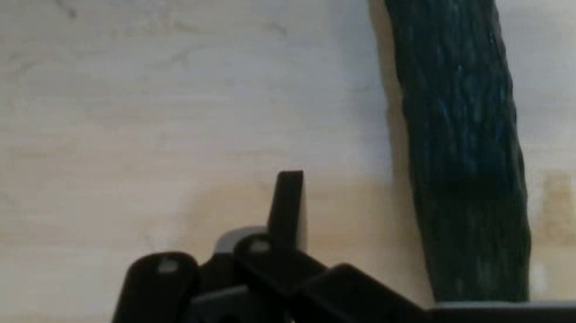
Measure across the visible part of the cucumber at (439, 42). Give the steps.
Actual size ≈ 3.1 cm
Opposite edges: (395, 51), (499, 31)
Size in the image = sqrt((499 - 395)^2 + (51 - 31)^2) = 106 px
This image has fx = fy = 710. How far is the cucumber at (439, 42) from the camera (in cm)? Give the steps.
Distance = focal length * actual size / size in the image = 710 * 3.1 / 106 = 20.8 cm
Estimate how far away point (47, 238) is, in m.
0.23
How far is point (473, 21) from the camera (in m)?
0.21
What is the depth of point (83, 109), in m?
0.24
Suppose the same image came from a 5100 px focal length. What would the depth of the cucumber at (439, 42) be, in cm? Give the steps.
Distance = focal length * actual size / size in the image = 5100 * 3.1 / 106 = 149.2 cm
